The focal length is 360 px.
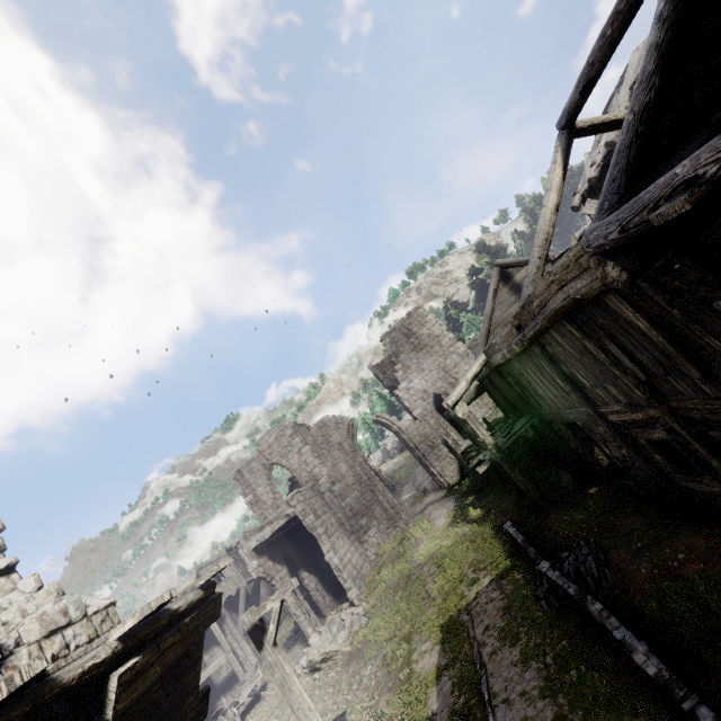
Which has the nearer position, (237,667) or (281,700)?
(281,700)

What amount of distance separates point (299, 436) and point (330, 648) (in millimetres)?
13062

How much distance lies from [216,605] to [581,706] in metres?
6.75

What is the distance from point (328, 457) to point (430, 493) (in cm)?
771

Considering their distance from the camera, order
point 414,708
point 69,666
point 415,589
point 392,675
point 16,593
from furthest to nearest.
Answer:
point 415,589, point 392,675, point 414,708, point 16,593, point 69,666

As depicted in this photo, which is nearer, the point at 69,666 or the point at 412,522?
the point at 69,666

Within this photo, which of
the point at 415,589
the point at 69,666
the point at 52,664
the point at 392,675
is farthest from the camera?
the point at 415,589

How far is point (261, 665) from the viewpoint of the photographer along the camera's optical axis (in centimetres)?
2531

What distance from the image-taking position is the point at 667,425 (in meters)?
6.52

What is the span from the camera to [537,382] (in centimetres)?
1114

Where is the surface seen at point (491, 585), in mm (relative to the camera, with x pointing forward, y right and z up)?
(11102, 4042, -6921)

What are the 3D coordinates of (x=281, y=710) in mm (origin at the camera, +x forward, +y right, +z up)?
(15477, -3410, -15017)

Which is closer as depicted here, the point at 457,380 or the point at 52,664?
the point at 52,664

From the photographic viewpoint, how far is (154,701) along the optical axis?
207 inches

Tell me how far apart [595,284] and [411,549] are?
17.5 m

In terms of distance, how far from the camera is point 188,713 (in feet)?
19.9

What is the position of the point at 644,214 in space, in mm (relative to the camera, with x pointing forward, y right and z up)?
(3934, 3104, 1592)

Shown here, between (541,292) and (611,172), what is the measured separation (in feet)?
7.94

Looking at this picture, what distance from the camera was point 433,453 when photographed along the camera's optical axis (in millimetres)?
24703

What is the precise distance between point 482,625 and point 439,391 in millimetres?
16626

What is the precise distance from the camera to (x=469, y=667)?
8969 millimetres

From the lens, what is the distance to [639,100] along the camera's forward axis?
5105mm

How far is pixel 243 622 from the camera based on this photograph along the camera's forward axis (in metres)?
8.09
